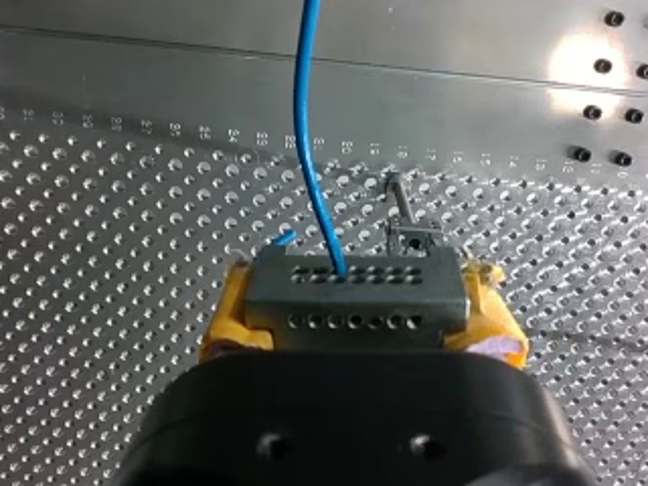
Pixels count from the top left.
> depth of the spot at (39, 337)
approximately 495 mm
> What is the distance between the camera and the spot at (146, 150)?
approximately 437 mm
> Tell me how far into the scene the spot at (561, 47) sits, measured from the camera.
approximately 401 mm
